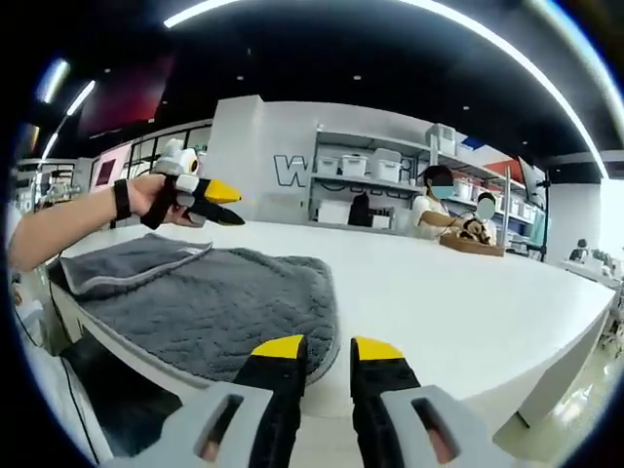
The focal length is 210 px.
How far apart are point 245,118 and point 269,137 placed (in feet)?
1.647

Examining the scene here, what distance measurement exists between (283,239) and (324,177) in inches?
71.05

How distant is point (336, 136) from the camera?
7.604 ft

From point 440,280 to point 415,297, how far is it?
0.138 metres

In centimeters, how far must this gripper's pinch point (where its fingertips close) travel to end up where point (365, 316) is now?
9.3

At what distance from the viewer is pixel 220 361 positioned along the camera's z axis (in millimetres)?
110

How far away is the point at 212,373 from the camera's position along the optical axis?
9.6 centimetres

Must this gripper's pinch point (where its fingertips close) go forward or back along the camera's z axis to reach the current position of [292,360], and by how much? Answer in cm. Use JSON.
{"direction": "back", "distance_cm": 4.7}

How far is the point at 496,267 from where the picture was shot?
52.6cm

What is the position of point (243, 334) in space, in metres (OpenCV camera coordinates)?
(-0.065, 0.074, 0.147)

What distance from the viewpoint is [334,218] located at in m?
2.540

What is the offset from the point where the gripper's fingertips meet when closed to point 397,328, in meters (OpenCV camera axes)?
(0.064, 0.030, 0.061)

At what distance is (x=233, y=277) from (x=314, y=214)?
8.325 feet

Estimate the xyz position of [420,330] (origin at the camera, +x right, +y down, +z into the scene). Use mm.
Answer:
(101, 89, 184)

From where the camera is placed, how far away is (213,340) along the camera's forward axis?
0.428 feet

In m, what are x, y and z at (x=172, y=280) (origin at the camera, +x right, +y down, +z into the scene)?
(-0.204, 0.049, 0.222)

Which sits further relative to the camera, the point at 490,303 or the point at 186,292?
the point at 490,303

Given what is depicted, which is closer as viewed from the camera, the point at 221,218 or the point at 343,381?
the point at 343,381

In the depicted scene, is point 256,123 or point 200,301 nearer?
point 200,301

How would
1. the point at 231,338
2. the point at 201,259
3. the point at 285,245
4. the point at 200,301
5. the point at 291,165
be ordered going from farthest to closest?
the point at 291,165 > the point at 285,245 > the point at 201,259 > the point at 200,301 > the point at 231,338

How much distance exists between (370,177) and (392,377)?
2487mm

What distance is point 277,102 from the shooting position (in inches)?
104.38

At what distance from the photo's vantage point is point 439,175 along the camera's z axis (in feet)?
4.909

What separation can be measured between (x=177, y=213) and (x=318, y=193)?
8.953 ft

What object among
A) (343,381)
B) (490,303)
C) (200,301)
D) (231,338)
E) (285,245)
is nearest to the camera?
(343,381)

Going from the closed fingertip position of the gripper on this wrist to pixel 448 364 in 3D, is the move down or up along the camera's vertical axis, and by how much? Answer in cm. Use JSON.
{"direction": "down", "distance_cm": 4.3}

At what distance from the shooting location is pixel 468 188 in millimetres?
2354
